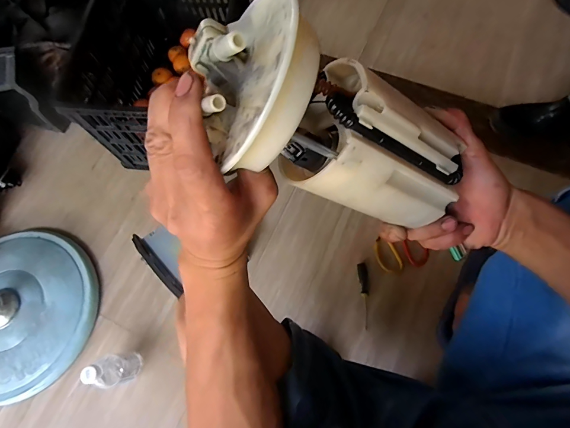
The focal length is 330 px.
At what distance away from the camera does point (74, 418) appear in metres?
0.72

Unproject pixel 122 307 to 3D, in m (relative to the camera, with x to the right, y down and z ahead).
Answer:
(-0.401, 0.231, 0.818)

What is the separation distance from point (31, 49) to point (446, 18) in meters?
1.11

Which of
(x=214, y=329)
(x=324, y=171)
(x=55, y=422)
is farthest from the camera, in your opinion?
(x=55, y=422)

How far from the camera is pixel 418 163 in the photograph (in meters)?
0.24

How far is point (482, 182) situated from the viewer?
293 mm

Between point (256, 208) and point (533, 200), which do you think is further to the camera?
point (533, 200)

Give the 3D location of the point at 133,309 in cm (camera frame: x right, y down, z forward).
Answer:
(-37.9, 23.7, 82.4)

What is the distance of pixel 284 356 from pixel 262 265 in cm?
45.8

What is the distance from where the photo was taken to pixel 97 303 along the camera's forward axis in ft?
2.61

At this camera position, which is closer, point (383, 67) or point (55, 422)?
point (55, 422)

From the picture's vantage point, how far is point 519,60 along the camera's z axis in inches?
38.04

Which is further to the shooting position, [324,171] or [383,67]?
[383,67]

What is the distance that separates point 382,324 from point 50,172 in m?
0.98

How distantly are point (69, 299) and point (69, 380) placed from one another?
17.8 centimetres

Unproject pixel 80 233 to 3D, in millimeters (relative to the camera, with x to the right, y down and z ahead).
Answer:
(-532, 52, 861)

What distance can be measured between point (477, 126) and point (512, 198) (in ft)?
2.40

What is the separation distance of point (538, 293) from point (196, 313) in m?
0.39

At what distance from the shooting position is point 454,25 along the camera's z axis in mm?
964

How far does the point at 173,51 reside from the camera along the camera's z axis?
0.96 m

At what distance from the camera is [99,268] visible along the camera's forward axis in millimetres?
833

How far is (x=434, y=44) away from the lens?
96.8 cm

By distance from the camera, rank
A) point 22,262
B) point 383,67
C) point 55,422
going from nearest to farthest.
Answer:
point 55,422 < point 22,262 < point 383,67
